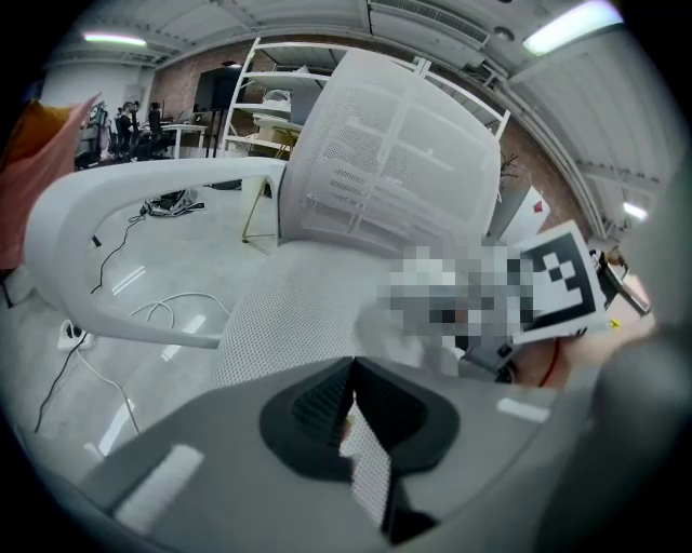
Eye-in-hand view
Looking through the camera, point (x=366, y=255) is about 35.5 centimetres away.
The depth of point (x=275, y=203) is 25.4 centimetres.
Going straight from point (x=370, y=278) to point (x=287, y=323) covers 16.9 centimetres.
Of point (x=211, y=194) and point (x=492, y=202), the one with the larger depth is point (x=211, y=194).
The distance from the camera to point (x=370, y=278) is 29.0 centimetres.
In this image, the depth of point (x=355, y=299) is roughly 23.1 centimetres.
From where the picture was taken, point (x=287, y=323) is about 16.3 centimetres away.
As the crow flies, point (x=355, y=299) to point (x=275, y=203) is 21.2 centimetres.
